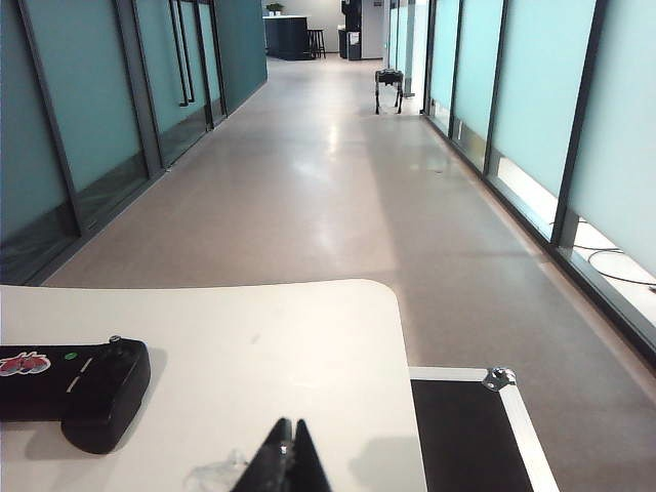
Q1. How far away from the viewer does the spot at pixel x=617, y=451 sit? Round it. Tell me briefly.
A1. Looks like 1.1 m.

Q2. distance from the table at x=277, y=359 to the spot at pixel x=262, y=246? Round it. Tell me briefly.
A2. Approximately 1.7 m.

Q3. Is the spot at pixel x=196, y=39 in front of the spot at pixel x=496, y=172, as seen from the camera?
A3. No.

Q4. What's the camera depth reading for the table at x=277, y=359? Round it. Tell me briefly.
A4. Approximately 0.5 m.

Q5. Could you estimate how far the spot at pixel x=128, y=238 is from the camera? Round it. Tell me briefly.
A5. Somewhere near 2.3 m.

